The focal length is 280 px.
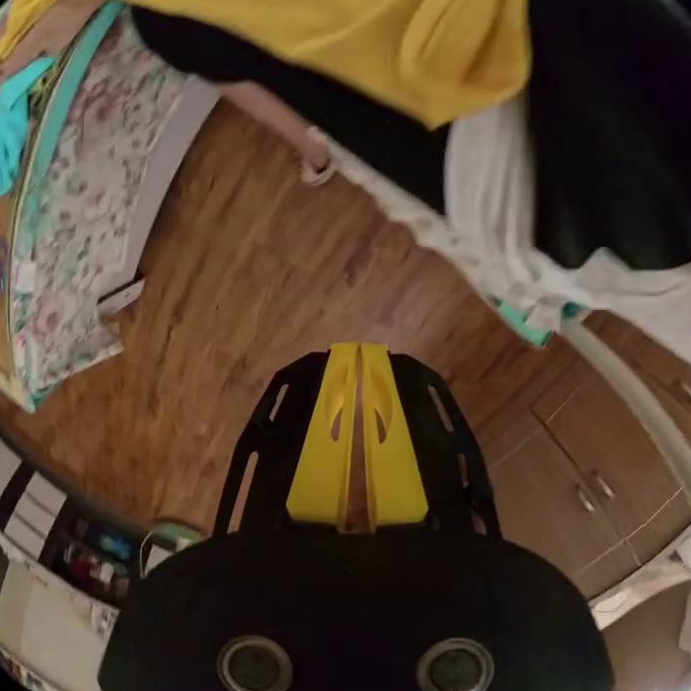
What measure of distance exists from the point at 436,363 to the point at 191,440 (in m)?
1.25

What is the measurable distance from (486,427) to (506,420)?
0.12 meters

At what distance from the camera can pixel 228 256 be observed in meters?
0.82

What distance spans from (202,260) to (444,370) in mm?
978

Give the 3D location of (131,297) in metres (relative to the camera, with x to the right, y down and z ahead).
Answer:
(-0.742, -0.165, 0.793)

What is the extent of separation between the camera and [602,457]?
0.67 m

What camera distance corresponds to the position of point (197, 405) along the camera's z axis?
3.718ft

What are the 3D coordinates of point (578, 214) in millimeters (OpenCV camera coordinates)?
(127, -73, 108)

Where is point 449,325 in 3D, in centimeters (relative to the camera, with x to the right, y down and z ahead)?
(37.7, -7.5, 95.6)

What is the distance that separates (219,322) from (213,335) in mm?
62

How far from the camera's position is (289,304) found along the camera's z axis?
91.3 cm

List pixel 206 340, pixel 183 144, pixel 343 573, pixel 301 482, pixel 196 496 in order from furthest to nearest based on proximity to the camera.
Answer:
1. pixel 196 496
2. pixel 206 340
3. pixel 183 144
4. pixel 301 482
5. pixel 343 573

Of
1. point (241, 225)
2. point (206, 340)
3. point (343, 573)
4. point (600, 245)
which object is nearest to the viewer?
point (343, 573)

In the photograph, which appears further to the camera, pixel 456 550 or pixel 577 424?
pixel 577 424

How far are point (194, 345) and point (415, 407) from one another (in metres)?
1.08

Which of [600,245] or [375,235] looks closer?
[600,245]

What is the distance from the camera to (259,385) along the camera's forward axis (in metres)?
1.08

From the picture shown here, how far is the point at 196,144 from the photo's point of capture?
25.21 inches

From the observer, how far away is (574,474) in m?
0.75

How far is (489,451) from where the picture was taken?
116.0 cm

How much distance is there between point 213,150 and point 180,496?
1.96m

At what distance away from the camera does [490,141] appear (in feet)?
0.44

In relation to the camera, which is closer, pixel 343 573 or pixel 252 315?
pixel 343 573
